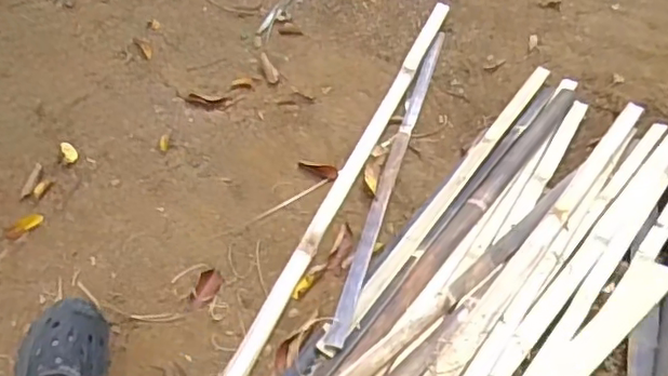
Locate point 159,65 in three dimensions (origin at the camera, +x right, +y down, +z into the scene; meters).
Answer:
(-0.393, -0.277, 1.425)

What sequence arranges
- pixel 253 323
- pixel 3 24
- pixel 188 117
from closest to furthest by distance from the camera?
pixel 253 323
pixel 188 117
pixel 3 24

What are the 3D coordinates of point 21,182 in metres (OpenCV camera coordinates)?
(-0.578, -0.011, 1.168)

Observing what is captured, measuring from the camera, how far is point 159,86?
1372mm

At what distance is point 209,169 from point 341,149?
262mm

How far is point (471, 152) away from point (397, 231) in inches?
10.73

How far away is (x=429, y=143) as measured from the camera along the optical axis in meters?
1.31

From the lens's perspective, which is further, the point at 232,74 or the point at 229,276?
the point at 232,74

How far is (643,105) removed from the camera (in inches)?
55.92

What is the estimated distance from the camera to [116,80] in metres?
1.38

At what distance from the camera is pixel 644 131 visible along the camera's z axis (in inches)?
53.01

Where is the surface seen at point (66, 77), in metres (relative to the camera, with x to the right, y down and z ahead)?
(-0.582, -0.241, 1.375)

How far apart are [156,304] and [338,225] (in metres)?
0.34

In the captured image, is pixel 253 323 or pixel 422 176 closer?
pixel 253 323

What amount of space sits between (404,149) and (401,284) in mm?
326

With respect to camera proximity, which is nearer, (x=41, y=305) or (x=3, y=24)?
(x=41, y=305)

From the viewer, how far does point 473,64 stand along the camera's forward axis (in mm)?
1474

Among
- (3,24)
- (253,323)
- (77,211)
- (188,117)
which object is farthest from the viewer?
(3,24)

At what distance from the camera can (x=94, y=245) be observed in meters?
1.09

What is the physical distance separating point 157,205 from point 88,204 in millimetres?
125

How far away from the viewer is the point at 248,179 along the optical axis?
3.934ft

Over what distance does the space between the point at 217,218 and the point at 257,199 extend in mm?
84

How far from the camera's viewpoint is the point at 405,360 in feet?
3.18
